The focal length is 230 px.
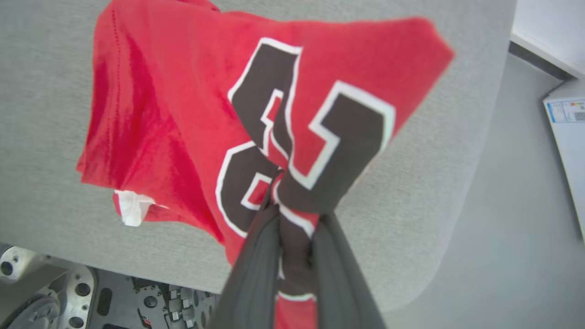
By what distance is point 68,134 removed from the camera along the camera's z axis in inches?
6.57

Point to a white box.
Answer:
(566, 123)

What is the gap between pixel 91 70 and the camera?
16.3 cm

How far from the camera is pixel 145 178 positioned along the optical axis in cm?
15.8

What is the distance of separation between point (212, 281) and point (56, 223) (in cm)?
14.3

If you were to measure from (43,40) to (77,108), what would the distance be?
0.054 m

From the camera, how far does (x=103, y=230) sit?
0.187 m

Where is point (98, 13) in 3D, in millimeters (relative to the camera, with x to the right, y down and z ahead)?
(-143, -111, 158)

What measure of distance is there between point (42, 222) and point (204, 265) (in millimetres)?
142

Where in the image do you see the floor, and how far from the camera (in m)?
(502, 206), 0.615 m

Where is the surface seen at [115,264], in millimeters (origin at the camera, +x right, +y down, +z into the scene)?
(-157, 91, 195)

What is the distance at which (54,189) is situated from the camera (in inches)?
6.90

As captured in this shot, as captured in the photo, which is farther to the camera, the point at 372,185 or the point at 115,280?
the point at 115,280

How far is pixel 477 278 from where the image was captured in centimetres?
61.4

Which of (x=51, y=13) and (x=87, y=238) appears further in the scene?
(x=87, y=238)

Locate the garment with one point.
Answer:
(183,114)

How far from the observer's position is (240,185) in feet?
0.359

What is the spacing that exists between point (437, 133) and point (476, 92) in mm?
59

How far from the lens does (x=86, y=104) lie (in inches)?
6.46

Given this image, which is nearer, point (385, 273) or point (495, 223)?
point (385, 273)
